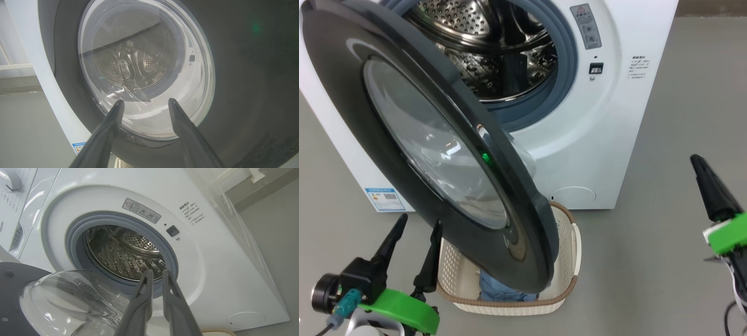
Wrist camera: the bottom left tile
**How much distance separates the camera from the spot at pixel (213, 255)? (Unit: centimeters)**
30.4cm or so.

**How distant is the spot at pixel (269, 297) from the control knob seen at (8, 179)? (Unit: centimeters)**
Around 59.6cm, point to point.

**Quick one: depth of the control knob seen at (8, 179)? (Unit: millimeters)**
Depth: 310mm.

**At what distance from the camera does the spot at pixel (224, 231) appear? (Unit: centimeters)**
Its depth is about 27.0cm.

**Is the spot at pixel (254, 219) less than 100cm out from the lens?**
yes

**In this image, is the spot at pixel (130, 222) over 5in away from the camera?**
yes

